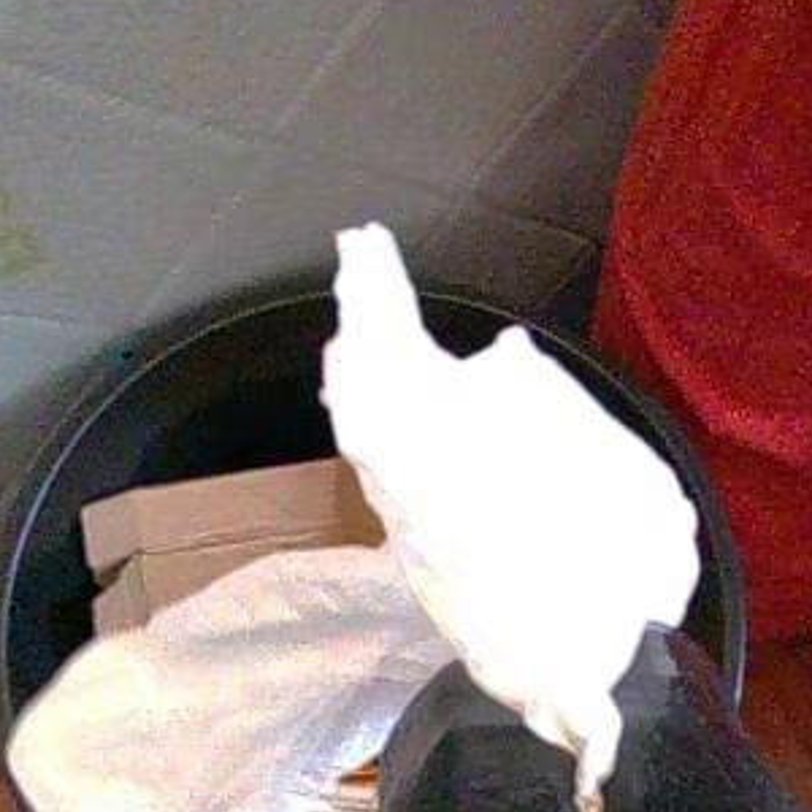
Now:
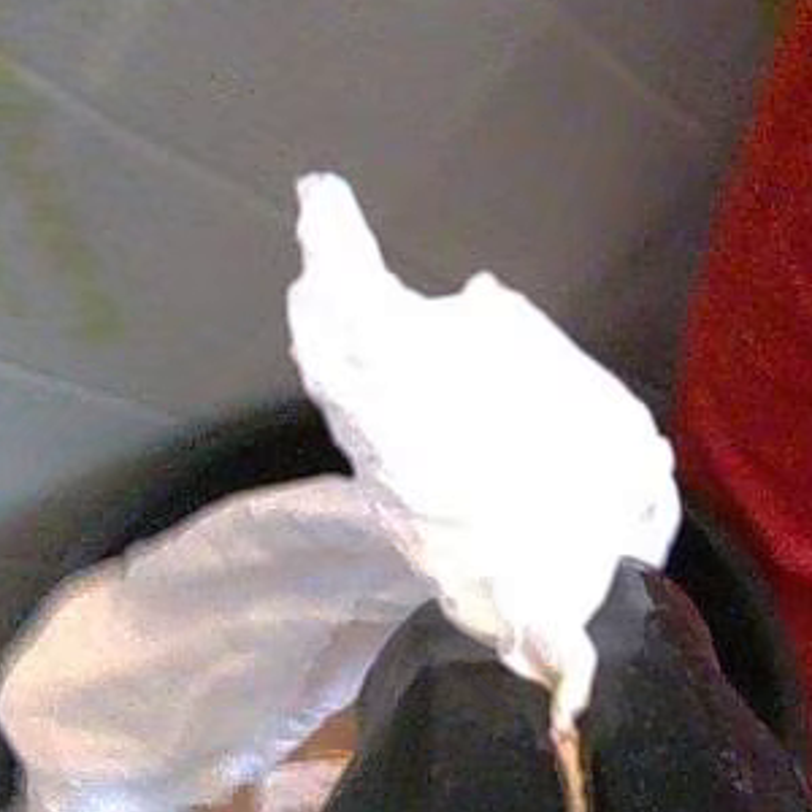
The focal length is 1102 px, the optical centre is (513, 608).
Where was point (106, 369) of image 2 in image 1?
[34, 296]
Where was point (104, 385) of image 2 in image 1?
[33, 311]
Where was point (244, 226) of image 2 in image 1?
[161, 147]
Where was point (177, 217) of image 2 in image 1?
[91, 149]
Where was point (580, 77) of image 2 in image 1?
out of view
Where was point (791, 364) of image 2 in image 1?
[719, 259]
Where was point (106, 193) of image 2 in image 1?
[17, 136]
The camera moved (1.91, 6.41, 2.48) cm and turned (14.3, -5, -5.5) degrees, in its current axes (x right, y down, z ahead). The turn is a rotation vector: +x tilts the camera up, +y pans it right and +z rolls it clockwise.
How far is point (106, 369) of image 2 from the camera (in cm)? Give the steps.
Same point in image 1: (34, 296)
Lens distortion: small
Without the rotation = (34, 296) rotated by (-14.3, 5, 5.5) degrees = (178, 548)
Parallax in y = 548 - 369 = 179 px
Pixels from centre = 548 - 608 = -60 px
Depth = (focal length * move down - pixels from centre * move ahead) / parallax = (1102 * 6.41 - (-60) * 2.48) / 179 = (7063.82 - (-148.8)) / 179 = 7212.62 / 179 = 40.3 cm
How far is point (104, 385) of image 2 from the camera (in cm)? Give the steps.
Same point in image 1: (33, 311)
Lens distortion: small
Without the rotation = (33, 311) rotated by (-14.3, 5, 5.5) degrees = (175, 561)
Parallax in y = 561 - 385 = 176 px
Pixels from centre = 561 - 608 = -47 px
Depth = (focal length * move down - pixels from centre * move ahead) / parallax = (1102 * 6.41 - (-47) * 2.48) / 176 = (7063.82 - (-116.56)) / 176 = 7180.38 / 176 = 40.8 cm
